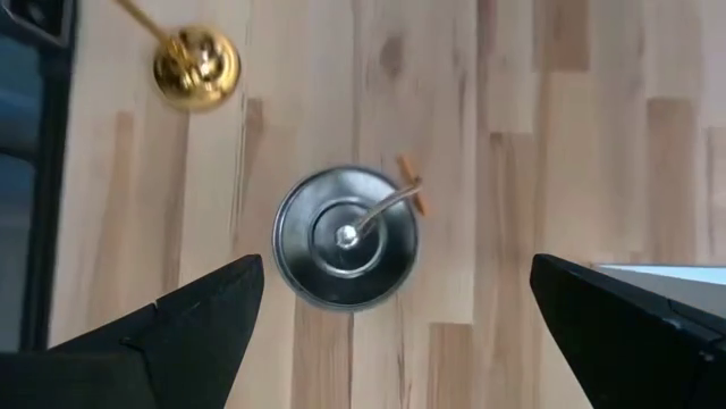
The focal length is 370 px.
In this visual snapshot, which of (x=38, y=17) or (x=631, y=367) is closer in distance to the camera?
(x=631, y=367)

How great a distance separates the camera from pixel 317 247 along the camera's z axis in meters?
0.19

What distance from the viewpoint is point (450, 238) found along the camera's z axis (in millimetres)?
277

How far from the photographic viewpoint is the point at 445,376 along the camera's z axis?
0.883 ft

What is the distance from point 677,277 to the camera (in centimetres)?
27.0

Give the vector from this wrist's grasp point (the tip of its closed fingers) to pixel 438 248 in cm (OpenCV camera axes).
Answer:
(4.1, 1.4, 16.7)

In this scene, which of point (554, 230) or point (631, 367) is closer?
point (631, 367)

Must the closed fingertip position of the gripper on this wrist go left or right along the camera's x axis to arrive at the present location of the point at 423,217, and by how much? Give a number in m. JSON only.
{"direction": "right", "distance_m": 0.030}

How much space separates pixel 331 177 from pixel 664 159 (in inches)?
10.25

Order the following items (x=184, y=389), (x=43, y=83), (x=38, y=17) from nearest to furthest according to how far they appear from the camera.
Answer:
(x=184, y=389) → (x=38, y=17) → (x=43, y=83)

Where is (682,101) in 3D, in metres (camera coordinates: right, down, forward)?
(0.242, -0.080, 0.282)

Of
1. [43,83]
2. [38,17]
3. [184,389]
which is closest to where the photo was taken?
[184,389]

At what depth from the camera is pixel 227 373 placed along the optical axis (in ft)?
0.28

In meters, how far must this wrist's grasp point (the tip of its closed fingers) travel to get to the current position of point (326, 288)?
0.09

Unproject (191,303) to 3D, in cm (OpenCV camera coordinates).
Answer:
(-3.6, 2.0, 7.3)

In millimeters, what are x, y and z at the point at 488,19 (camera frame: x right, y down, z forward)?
(94, -147, 289)

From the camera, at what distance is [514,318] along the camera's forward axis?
0.892 ft

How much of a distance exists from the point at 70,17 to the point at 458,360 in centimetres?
39.6

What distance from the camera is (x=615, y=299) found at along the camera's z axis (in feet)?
0.25

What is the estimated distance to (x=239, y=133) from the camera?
28.4 centimetres

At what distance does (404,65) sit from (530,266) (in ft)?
0.59

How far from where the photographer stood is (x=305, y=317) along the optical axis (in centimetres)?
27.3

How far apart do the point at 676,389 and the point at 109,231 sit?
0.33 m

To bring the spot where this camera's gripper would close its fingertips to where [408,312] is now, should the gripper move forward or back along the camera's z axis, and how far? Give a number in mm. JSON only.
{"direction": "forward", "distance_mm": 164}

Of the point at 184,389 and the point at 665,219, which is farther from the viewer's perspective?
the point at 665,219

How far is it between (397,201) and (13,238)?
0.991 ft
